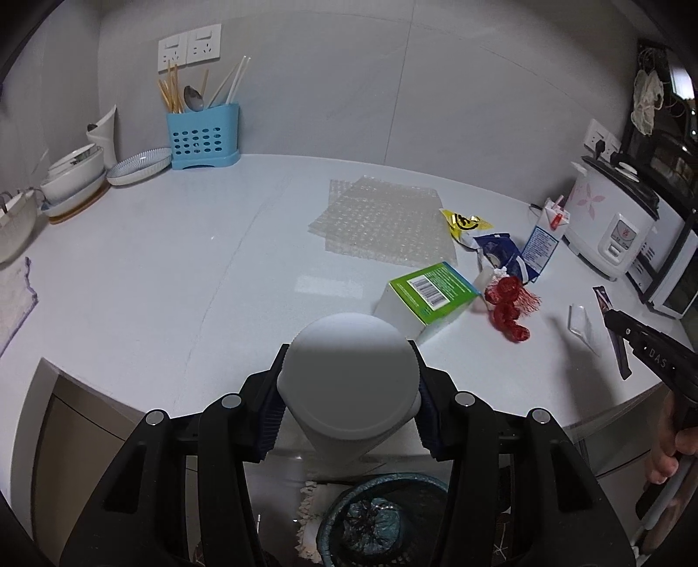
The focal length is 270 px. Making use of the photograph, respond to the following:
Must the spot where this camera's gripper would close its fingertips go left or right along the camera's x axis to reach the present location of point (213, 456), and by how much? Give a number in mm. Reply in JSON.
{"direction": "left", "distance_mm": 33}

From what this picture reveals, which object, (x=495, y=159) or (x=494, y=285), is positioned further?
(x=495, y=159)

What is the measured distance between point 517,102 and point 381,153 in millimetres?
350

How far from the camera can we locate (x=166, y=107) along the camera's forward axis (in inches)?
16.26

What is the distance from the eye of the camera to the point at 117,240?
278 millimetres

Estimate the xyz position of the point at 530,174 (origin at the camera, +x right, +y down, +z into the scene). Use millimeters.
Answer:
(460, -281, 510)

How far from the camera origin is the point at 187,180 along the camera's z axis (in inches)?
16.37

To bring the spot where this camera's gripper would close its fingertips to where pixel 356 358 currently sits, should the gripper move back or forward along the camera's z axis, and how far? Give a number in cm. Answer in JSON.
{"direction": "back", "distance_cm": 4.9}

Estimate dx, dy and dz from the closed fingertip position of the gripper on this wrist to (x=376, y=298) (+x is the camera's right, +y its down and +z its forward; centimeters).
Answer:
(3.0, -2.3, 13.0)

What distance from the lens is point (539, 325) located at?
260 mm

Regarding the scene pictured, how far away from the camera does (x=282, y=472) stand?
147 millimetres

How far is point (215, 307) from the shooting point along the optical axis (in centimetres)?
22.7

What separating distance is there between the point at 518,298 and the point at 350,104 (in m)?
0.464

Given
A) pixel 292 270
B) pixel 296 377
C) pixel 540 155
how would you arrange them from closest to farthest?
pixel 296 377 < pixel 292 270 < pixel 540 155

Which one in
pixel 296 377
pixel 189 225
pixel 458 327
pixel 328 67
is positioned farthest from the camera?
pixel 328 67

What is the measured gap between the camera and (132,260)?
0.254m

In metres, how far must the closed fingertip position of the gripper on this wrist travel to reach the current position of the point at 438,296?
0.106

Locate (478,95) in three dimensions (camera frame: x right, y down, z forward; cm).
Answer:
(27.7, -40.1, 40.3)

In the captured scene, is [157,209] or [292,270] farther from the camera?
[157,209]

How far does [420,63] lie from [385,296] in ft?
1.601

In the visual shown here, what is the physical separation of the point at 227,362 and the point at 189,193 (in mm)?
334

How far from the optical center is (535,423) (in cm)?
5.6

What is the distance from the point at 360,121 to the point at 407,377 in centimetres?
54.1

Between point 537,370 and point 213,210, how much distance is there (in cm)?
45.4

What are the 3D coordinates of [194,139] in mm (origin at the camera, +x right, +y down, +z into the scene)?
(-306, -297, 419)

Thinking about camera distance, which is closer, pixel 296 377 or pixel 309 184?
pixel 296 377

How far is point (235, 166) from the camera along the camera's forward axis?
472mm
